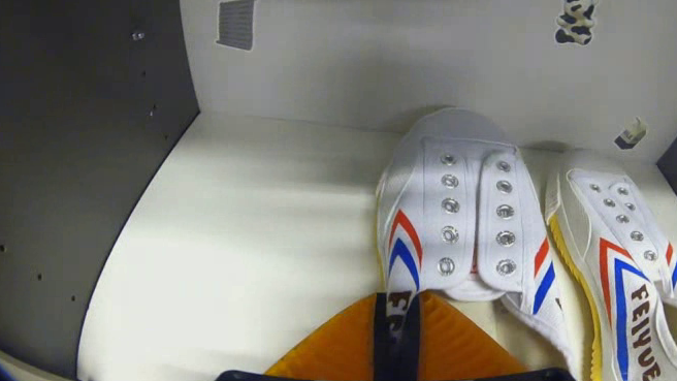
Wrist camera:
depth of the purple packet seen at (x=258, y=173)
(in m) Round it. No purple packet in this image.
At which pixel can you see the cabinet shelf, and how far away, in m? (x=228, y=254), 0.20 m
